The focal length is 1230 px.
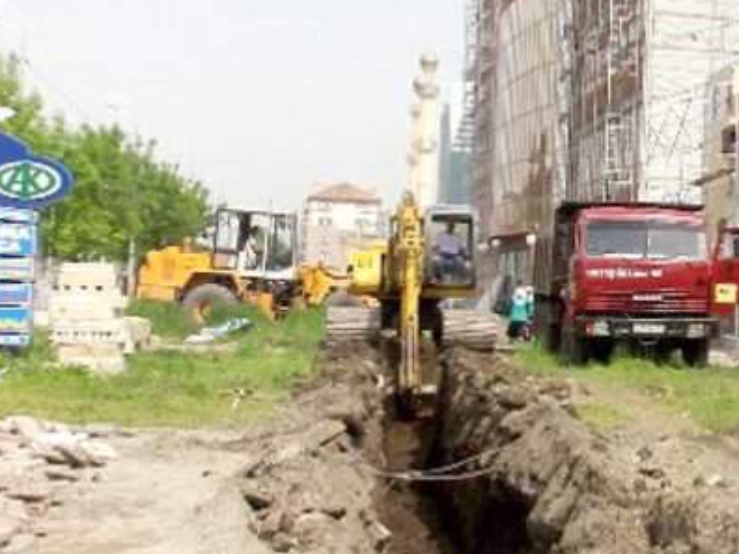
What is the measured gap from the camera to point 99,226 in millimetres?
33661

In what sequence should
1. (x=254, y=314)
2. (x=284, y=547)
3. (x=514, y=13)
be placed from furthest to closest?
(x=514, y=13) > (x=254, y=314) > (x=284, y=547)

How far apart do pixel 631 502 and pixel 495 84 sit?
52.8m

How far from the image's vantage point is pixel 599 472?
8.71 meters

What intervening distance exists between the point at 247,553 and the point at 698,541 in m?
2.51

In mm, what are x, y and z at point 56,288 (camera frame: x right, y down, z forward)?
(-4196, 150, 16741)

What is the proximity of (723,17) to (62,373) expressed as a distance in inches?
1018

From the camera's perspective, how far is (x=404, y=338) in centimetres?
1529

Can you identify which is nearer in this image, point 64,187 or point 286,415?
point 286,415

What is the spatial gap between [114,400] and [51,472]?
461 cm

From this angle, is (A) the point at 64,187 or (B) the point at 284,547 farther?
(A) the point at 64,187

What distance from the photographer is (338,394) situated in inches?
529

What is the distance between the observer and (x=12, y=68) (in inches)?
1288

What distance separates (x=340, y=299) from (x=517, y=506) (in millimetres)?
16555

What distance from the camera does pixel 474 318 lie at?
19.5 meters

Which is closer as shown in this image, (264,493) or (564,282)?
(264,493)

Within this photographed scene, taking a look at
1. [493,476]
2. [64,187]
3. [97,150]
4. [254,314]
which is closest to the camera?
[493,476]

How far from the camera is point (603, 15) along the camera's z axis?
40140mm

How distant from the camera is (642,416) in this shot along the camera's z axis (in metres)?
13.0

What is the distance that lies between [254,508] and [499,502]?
4081mm

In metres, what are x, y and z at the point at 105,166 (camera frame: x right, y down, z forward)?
(-8.48, -3.54, 39.94)

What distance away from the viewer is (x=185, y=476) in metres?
9.46

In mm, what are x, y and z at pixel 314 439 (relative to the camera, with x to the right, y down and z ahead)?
(-474, 1404, 10653)
